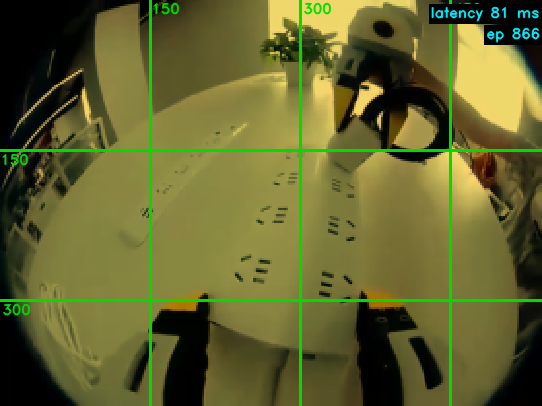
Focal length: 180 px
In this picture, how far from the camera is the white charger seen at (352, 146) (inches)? About 5.9 in
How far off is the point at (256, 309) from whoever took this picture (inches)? About 3.5 in
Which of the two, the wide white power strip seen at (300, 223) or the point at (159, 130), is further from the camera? The point at (159, 130)
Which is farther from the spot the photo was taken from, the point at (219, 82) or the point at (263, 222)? The point at (219, 82)
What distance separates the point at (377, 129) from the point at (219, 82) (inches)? About 99.2 in
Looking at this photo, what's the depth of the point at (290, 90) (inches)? About 22.9 in
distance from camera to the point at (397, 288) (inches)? About 4.5 in
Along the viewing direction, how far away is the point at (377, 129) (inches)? About 5.4 in
